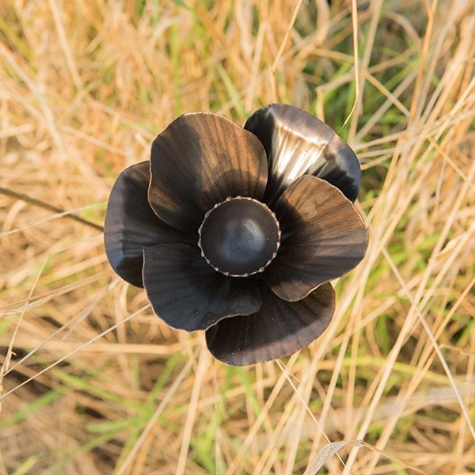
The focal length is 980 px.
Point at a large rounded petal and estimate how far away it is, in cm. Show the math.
Position in the image: (272, 328)
Endpoints: (210, 351), (334, 305)
Apparent size = √((334 - 210)² + (351 - 305)²) = 132 px
True size ≈ 5.3 cm
Distance from the camera = focal length × true size / apparent size = 980 × 5.3 / 132 = 39.3 cm
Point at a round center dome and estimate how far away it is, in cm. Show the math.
Position in the image: (239, 237)
Endpoints: (201, 253), (276, 220)
Apparent size = √((276 - 201)² + (253 - 220)²) = 82 px
True size ≈ 3.5 cm
Distance from the camera = focal length × true size / apparent size = 980 × 3.5 / 82 = 41.8 cm
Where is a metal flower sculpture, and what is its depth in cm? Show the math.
Position in the image: (240, 229)
Endpoints: (123, 277), (359, 180)
Apparent size = √((359 - 123)² + (277 - 180)²) = 255 px
True size ≈ 10.6 cm
Distance from the camera = focal length × true size / apparent size = 980 × 10.6 / 255 = 40.7 cm
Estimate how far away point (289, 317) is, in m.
0.397
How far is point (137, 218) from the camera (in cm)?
41.0
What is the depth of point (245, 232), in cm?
41.5
